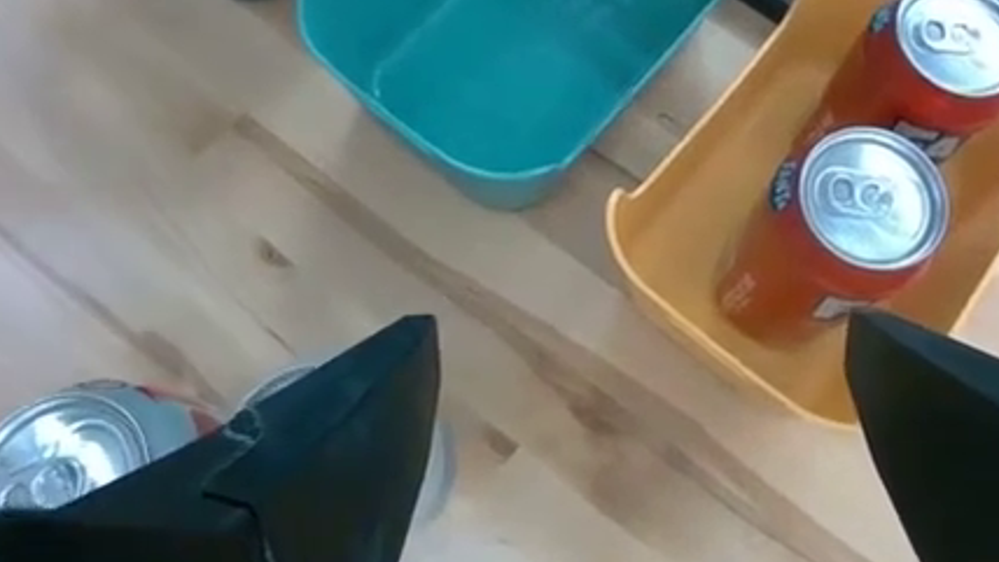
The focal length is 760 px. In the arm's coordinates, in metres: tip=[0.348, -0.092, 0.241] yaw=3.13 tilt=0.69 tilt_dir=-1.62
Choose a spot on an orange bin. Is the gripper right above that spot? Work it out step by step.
Orange bin: pixel (680, 276)
Where the gripper would land: (596, 447)
Error right in the image ≈ 0.043 m
Error up in the image ≈ 0.084 m
Image right, in the arm's axes = (cos(yaw), sin(yaw)) = (cos(3.13), sin(3.13)) = (-1.000, 0.012)
Image up, in the arm's axes = (-sin(yaw), cos(yaw)) = (-0.012, -1.000)
Move = error right × image right + error up × image up = 0.043 × (-1.000, 0.012) + 0.084 × (-0.012, -1.000) = (-0.044, -0.083) m
Goal = tip + move = (0.348, -0.092) + (-0.044, -0.083) = (0.304, -0.175) m
Length of the move = √((-0.044)² + (-0.083)²) = 0.094 m
Lined up (within 0.02 m)? 0.094 ≥ 0.02, so no
